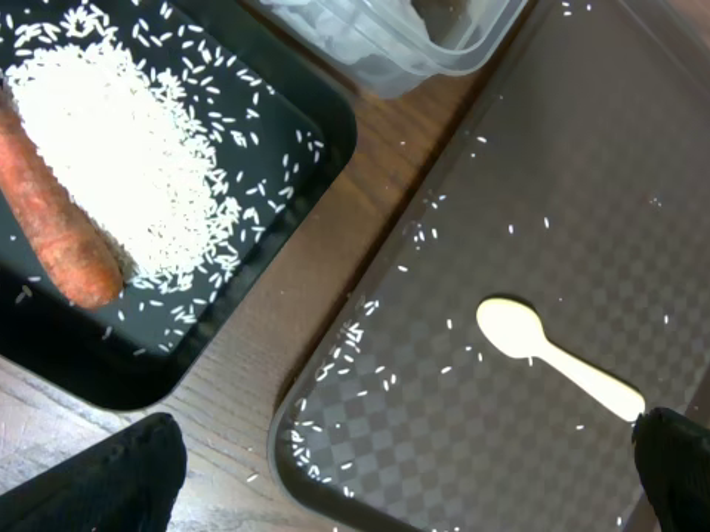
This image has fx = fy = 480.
### I want to know how far the black tray at (x=284, y=192) is from the camera. I need it in cm.
27.8

### I want to know how far pixel (x=232, y=249) is from the camera. I need it in cm.
27.4

### I want to know how far the brown serving tray at (x=639, y=192) is from the camera. I need it in cm.
33.2

### I want to know how far pixel (x=663, y=386) is from the camera. I need it in cm.
34.7

### I want to know how far pixel (x=382, y=454) is from the camera. I need it in cm.
30.0

### I want to know how far pixel (x=570, y=145) is from the camera. I need it in cm.
31.7

